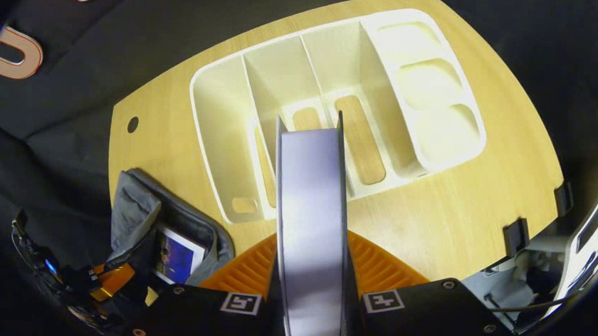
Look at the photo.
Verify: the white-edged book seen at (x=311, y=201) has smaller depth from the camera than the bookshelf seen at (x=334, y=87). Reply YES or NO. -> YES
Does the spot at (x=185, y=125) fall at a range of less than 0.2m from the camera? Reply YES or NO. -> NO
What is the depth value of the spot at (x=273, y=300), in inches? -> 3.2in
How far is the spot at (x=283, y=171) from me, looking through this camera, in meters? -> 0.123m
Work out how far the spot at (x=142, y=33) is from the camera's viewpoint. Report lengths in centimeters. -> 32.1cm
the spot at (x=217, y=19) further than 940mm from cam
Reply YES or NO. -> NO
